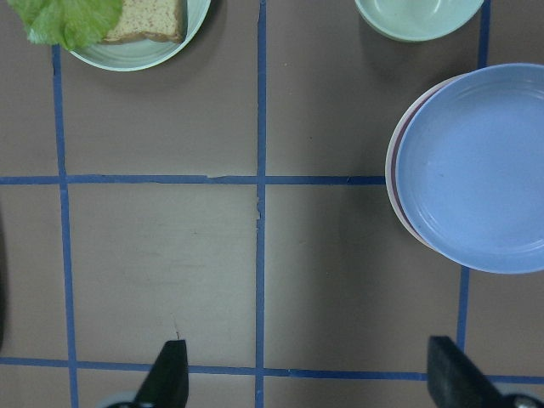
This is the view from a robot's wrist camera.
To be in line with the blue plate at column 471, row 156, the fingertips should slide 207mm to the right.
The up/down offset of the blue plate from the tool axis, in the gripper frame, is 82mm up.
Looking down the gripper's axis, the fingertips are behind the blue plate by 286mm.
